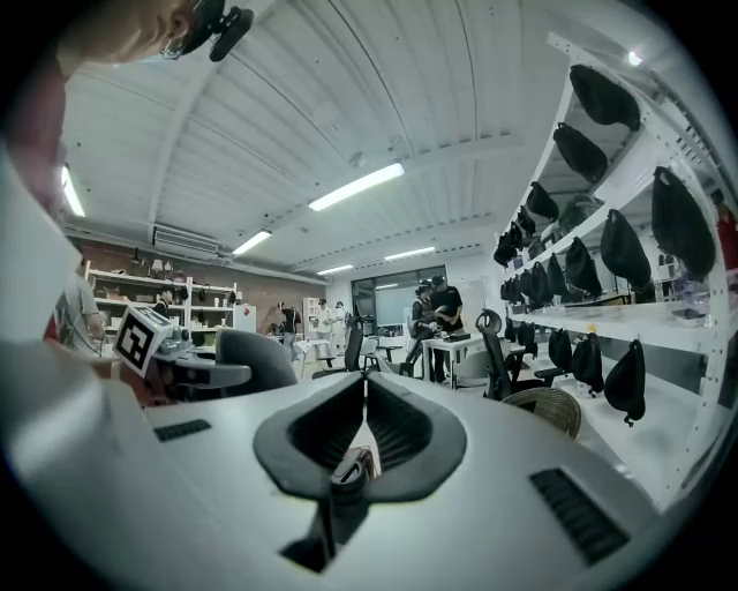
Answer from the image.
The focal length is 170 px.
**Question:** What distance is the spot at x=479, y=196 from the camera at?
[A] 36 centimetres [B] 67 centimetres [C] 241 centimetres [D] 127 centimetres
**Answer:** C

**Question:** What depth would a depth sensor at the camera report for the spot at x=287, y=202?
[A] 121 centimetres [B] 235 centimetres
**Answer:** B

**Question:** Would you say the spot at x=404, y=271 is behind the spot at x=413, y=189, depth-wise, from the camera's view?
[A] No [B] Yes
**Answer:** B

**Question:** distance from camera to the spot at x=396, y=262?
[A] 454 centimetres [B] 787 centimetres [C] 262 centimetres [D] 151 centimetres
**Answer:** A

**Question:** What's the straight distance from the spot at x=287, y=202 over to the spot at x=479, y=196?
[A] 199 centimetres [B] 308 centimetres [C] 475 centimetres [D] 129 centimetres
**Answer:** B

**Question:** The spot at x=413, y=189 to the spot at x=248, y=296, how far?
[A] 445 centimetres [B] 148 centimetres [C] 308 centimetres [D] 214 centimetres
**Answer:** A

